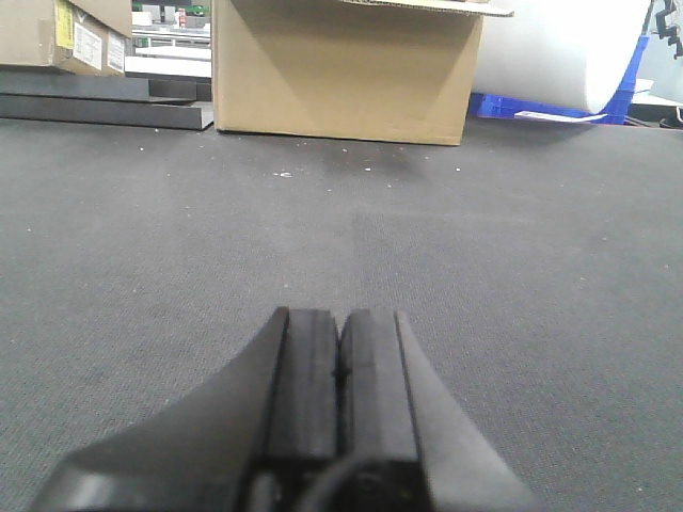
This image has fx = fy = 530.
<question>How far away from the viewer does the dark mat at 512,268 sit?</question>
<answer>Somewhere near 485 millimeters.</answer>
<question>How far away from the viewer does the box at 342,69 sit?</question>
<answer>Somewhere near 872 millimeters.</answer>
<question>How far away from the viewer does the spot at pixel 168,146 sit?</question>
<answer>Somewhere near 803 millimeters.</answer>
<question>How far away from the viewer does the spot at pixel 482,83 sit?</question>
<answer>Somewhere near 1144 millimeters.</answer>
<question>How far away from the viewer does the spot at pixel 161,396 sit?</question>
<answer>Somewhere near 294 millimeters.</answer>
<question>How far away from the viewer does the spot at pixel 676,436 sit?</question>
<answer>Somewhere near 297 millimeters.</answer>
